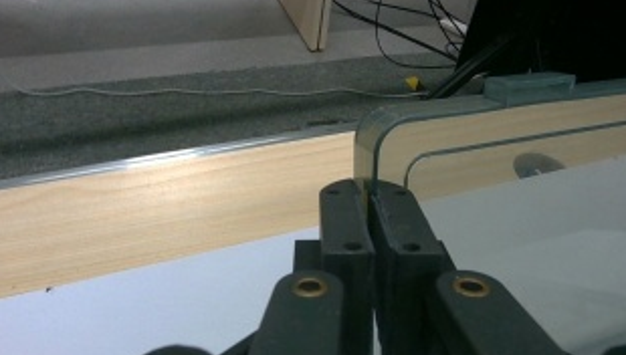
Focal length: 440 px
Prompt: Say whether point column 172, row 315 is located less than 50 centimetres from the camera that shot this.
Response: Yes

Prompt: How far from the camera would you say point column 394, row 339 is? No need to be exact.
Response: I'd estimate 8 centimetres.

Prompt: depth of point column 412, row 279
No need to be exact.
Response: Looks like 8 centimetres.

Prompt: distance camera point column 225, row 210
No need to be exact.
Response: I'd say 30 centimetres.

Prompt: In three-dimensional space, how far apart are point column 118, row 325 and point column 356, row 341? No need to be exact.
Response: Around 17 centimetres.

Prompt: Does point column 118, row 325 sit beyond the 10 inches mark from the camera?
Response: No

